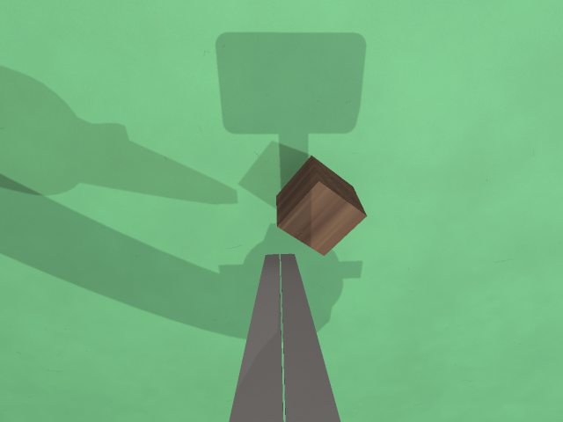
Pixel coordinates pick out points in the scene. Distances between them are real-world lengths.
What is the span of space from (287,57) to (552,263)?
22.7cm

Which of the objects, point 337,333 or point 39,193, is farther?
point 337,333

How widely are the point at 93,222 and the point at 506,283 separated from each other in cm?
28.3

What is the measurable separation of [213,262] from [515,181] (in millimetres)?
191

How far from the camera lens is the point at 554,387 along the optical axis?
305 millimetres

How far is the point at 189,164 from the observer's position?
177mm

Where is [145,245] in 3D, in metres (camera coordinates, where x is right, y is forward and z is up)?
(-0.087, 0.205, -0.022)

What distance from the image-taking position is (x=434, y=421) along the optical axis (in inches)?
13.15

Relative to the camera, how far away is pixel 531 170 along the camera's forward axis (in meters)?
0.184

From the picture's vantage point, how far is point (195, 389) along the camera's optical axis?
0.291m

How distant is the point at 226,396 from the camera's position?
0.299 m

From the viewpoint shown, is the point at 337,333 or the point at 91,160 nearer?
the point at 91,160

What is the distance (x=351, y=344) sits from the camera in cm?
26.3

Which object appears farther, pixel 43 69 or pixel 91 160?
pixel 91 160

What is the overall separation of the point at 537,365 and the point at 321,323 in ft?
0.681

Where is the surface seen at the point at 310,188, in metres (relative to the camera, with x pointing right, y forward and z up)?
(0.014, 0.152, 0.011)

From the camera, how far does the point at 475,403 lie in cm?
31.7
